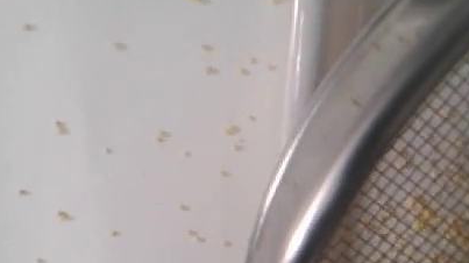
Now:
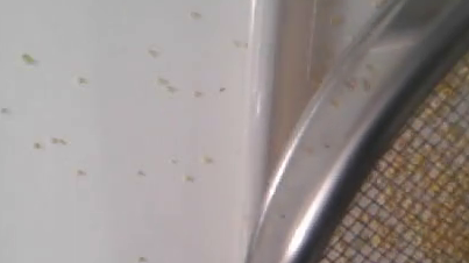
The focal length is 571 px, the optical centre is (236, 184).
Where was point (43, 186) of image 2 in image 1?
out of view
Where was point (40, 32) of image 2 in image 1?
[76, 190]
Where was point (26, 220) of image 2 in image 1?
out of view
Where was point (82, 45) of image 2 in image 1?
[116, 201]
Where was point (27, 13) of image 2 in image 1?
[64, 174]
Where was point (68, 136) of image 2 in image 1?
out of view
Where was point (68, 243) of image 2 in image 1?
out of view
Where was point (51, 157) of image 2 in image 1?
out of view
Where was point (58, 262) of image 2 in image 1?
out of view
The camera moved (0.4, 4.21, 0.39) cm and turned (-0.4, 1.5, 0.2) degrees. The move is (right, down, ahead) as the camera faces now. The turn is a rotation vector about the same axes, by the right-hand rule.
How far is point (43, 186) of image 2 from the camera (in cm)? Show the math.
Match in image 1: out of view, so can't triangulate
Estimated depth ≈ 17.1 cm
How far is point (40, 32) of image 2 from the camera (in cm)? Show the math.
Match in image 1: (76, 190)
Lens distortion: small
Corrected for the turn = (76, 190) rotated by (0.4, -1.5, -0.2) degrees = (60, 187)
Disparity in y = 187 - 32 = 155 px
Pixels from centre = 187 - 184 = 3 px
Depth = (focal length · move down - pixels from centre · move ahead) / disparity = (571 · 4.21 - 3 · 0.39) / 155 = (2403.91 - 1.17) / 155 = 2402.74 / 155 = 15.5 cm
